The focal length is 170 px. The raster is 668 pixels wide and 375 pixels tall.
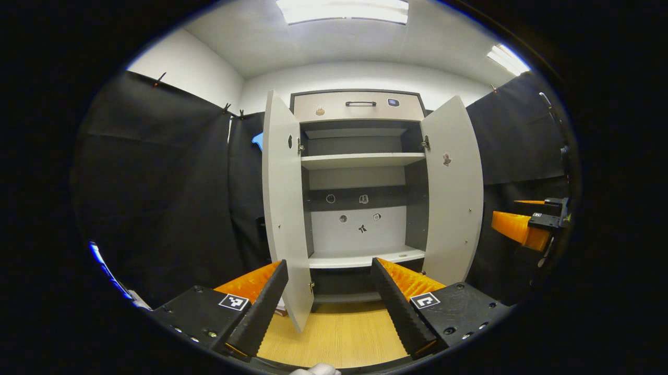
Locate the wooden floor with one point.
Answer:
[334,338]

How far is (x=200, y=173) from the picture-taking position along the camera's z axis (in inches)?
27.42

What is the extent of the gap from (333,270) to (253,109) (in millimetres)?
1637

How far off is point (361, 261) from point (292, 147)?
462 mm

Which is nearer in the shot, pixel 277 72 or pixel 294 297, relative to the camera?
pixel 294 297

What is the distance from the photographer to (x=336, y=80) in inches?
50.70

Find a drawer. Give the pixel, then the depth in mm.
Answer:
(360, 105), 456 mm

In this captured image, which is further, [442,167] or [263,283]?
[442,167]

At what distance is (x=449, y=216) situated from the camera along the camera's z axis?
35.0cm

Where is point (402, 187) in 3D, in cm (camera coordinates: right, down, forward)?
(31.3, -1.4, 69.5)

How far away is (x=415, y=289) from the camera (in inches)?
3.15

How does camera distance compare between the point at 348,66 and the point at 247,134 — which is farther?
the point at 348,66

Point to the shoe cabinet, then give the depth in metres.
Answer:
(360, 182), 0.707 metres

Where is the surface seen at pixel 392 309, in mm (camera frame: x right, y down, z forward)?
(39, 88, 77)

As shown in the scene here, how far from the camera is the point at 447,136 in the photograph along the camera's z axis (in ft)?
1.065

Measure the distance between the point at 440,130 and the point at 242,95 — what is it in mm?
1873

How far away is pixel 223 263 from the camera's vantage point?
0.747m

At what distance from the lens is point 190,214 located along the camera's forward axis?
0.618 m

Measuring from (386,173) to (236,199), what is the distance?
83.2 centimetres

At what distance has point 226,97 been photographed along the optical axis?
117.6 cm
